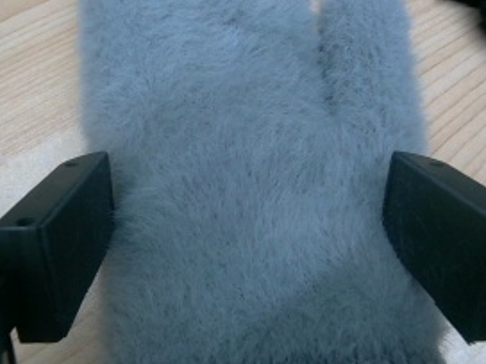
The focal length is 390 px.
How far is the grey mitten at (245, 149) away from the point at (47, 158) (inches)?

2.6 in

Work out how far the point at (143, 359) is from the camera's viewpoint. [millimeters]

88 mm

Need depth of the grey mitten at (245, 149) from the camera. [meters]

0.110 m

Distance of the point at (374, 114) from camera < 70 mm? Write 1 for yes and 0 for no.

0

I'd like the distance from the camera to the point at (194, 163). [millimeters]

108 mm

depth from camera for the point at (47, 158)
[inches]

4.8 in

